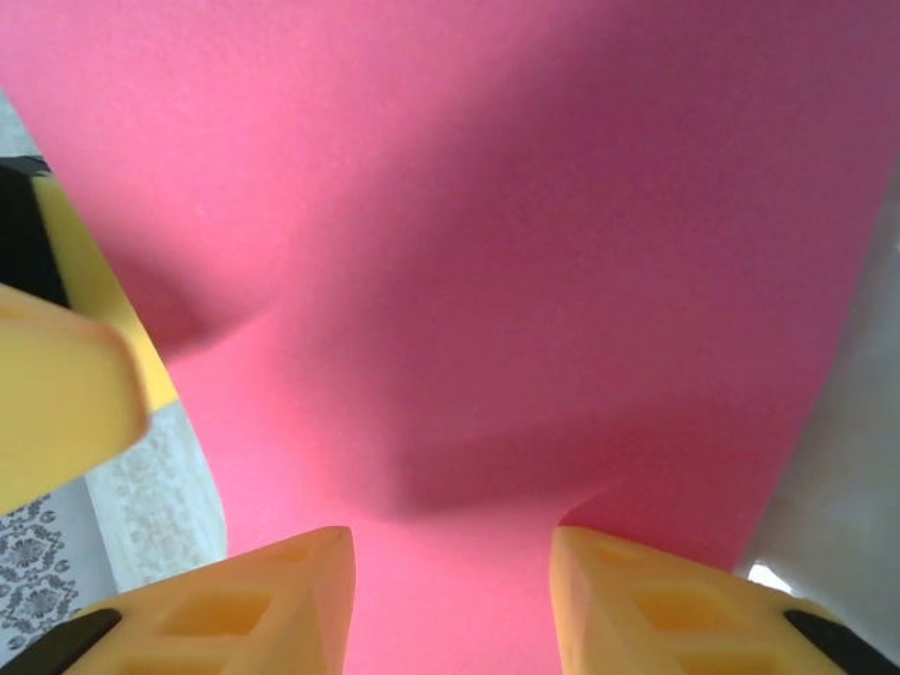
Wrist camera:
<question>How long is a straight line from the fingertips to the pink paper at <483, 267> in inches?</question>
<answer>roughly 1.9 inches</answer>
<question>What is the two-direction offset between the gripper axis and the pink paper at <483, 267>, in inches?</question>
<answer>0.2 inches to the right / 1.8 inches up</answer>
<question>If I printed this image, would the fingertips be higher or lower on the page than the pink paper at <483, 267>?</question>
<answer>lower</answer>
